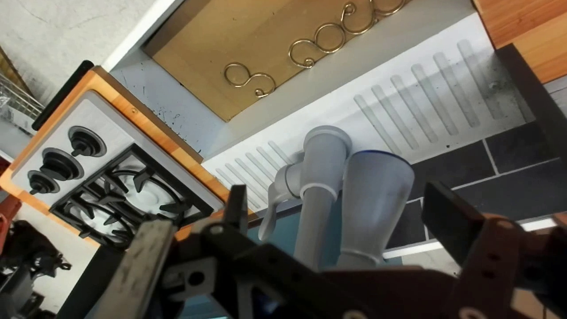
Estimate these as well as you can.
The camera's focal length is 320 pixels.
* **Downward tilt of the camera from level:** 47 deg
